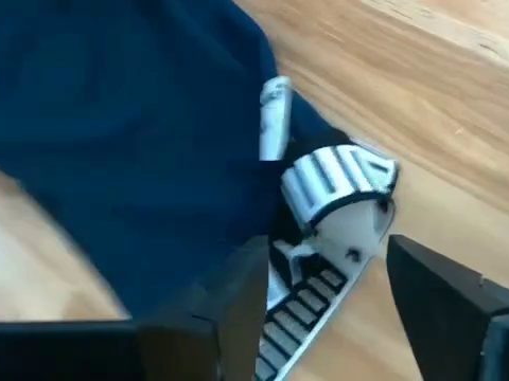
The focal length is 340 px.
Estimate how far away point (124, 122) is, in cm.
23.5
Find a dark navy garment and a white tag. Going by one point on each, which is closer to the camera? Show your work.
Dark navy garment: pixel (110, 85), depth ~ 24.0 cm
White tag: pixel (276, 94), depth ~ 19.6 cm
Comparison: 19.6 < 24.0
Closer to the camera: white tag
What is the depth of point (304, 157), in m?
0.183
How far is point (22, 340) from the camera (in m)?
0.034
